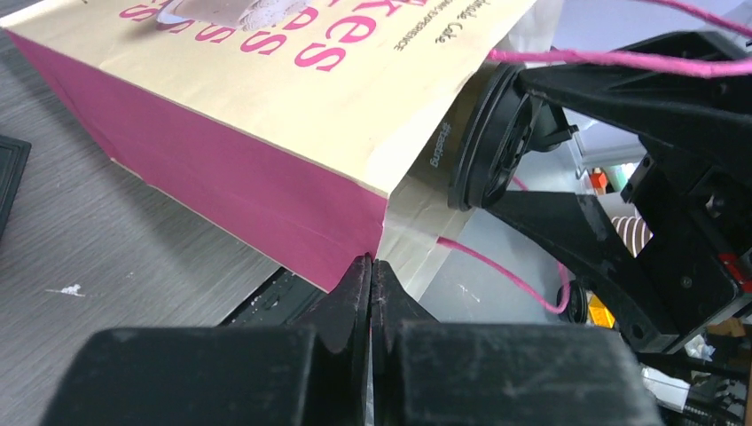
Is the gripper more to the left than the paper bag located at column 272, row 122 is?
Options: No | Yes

No

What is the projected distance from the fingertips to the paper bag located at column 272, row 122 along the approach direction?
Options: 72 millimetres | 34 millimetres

34 millimetres

